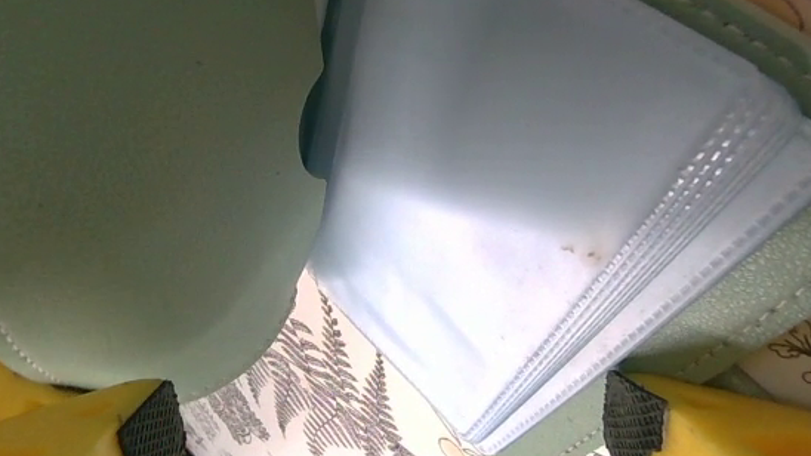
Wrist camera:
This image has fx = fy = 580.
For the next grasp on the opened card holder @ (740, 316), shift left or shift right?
Right
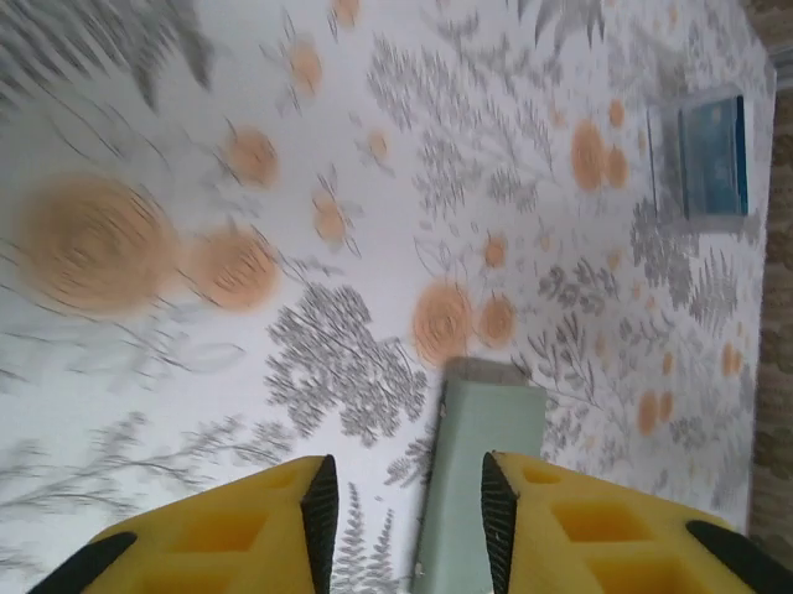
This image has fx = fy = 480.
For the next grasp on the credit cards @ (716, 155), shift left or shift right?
Right
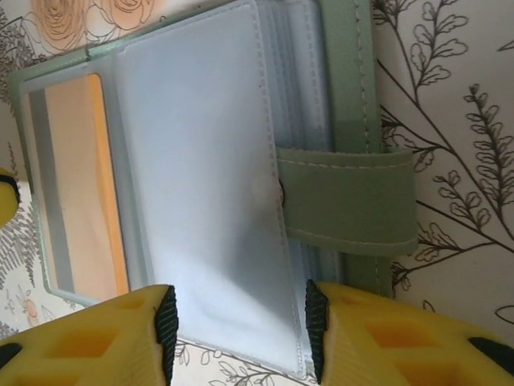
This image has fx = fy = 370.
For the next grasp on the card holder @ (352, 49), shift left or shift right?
Right
